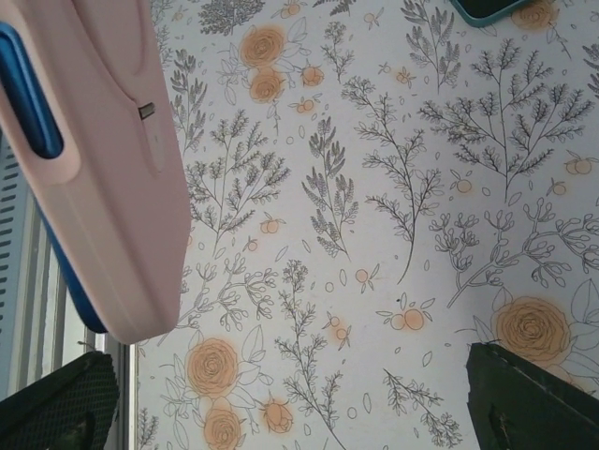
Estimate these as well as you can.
If the blue phone located at column 27, row 92 had to be moved to sit on the centre marker, should it go left or right? Format: JSON Answer: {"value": "right"}
Moving the blue phone located at column 27, row 92 away from the photo's centre by pulling: which side is the puller on, left or right? Format: JSON Answer: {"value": "left"}
